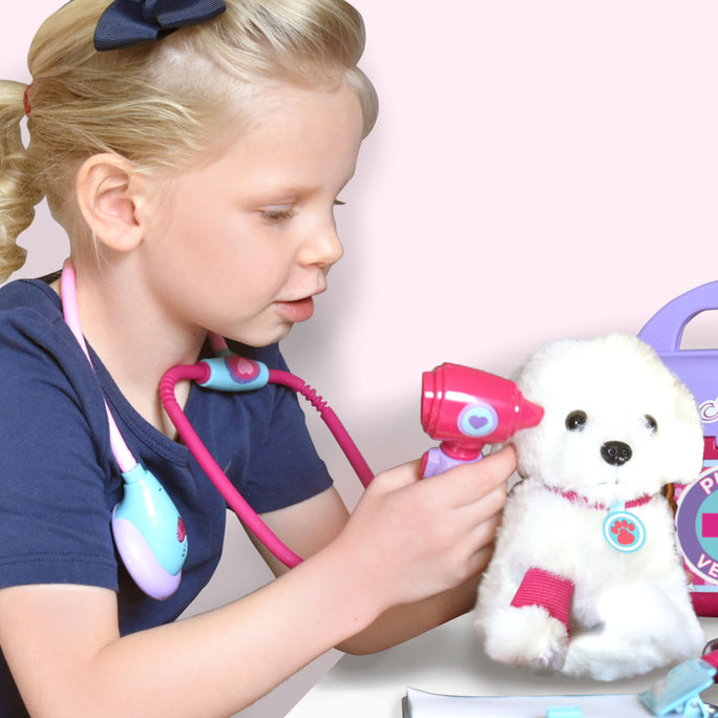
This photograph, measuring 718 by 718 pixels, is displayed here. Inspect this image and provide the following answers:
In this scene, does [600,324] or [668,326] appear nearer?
[668,326]

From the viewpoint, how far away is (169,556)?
780mm

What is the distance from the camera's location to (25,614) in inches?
26.8

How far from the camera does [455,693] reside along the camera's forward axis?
0.71m

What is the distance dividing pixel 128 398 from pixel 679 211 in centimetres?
57

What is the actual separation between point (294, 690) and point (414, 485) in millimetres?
605

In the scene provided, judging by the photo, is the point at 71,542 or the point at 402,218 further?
the point at 402,218

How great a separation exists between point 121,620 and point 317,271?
1.10ft

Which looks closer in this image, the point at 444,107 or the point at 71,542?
the point at 71,542

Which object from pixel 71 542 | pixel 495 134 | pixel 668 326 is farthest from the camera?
pixel 495 134

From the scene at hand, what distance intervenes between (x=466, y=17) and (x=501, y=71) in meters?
0.06

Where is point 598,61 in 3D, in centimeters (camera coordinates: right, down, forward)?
(24, -29, 101)

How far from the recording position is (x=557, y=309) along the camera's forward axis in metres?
1.06

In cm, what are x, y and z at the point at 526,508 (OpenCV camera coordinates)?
(11, 10, 69)

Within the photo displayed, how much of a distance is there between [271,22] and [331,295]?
15.6 inches

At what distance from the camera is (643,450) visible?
26.3 inches

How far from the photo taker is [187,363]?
91cm

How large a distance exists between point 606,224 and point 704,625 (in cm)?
40

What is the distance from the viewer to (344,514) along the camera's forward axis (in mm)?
1010

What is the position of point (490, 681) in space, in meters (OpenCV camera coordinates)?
(0.09, 0.23, 0.72)

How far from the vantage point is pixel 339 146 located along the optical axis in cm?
79

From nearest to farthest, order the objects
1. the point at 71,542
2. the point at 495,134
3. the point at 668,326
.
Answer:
the point at 71,542
the point at 668,326
the point at 495,134

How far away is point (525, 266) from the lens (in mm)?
1062
